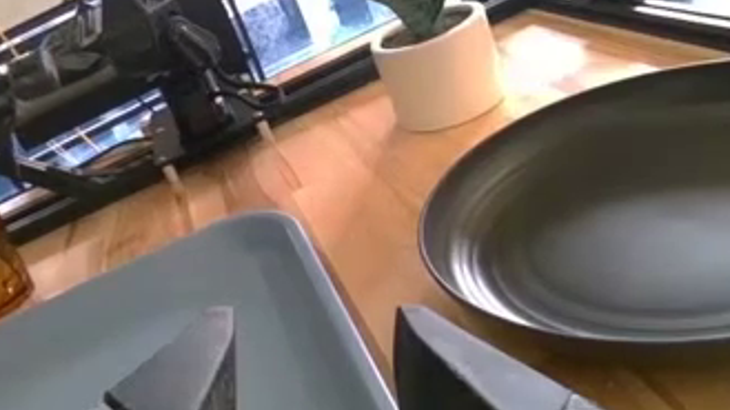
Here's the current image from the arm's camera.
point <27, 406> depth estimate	45.2 cm
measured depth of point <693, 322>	34.2 cm
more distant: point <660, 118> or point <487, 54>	Point <487, 54>
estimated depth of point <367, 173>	58.7 cm
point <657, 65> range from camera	57.8 cm
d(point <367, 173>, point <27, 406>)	30.7 cm
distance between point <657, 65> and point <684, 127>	13.4 cm
